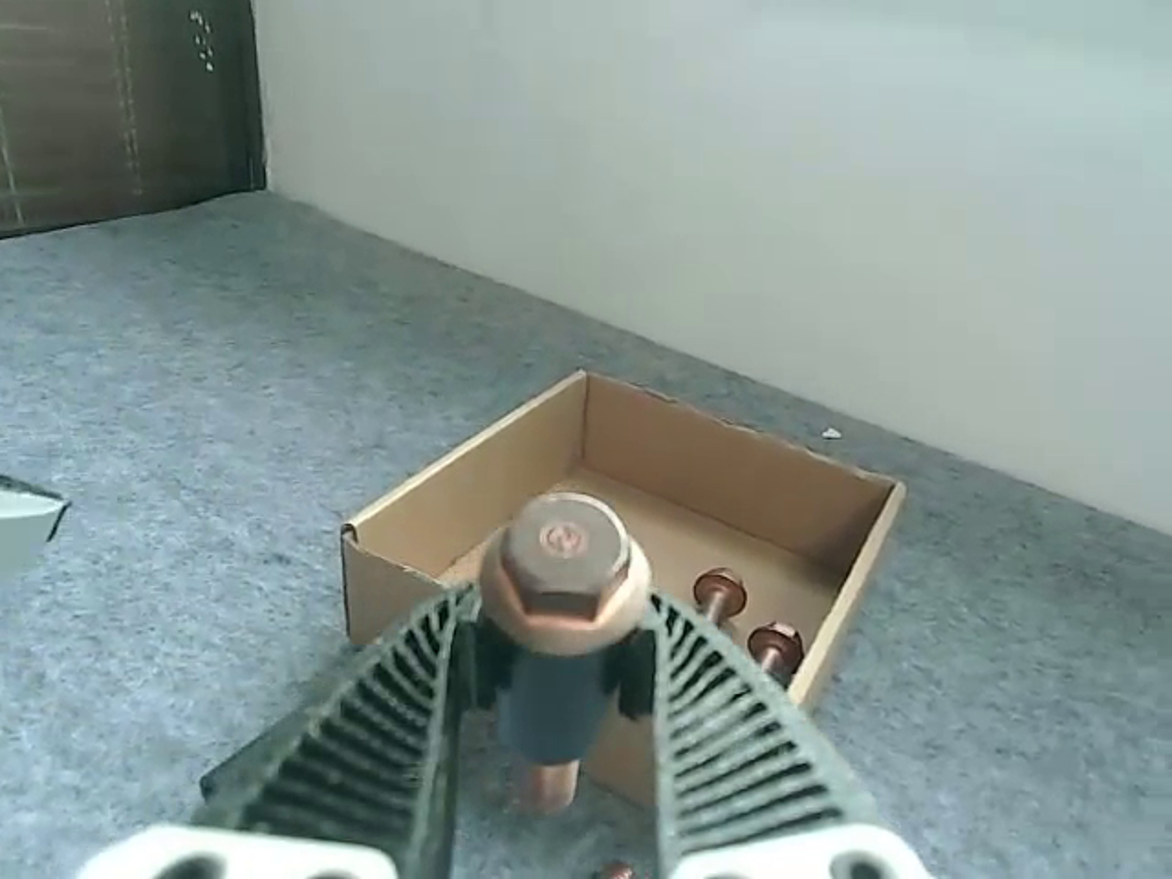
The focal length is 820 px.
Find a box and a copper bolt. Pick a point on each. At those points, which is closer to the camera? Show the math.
Box: at (715, 493), depth ≈ 37.2 cm
Copper bolt: at (718, 590), depth ≈ 31.7 cm
Compare the depths: 31.7 < 37.2
Closer: copper bolt
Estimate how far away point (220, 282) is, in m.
0.56
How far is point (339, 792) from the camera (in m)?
0.08
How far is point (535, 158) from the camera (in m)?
0.55
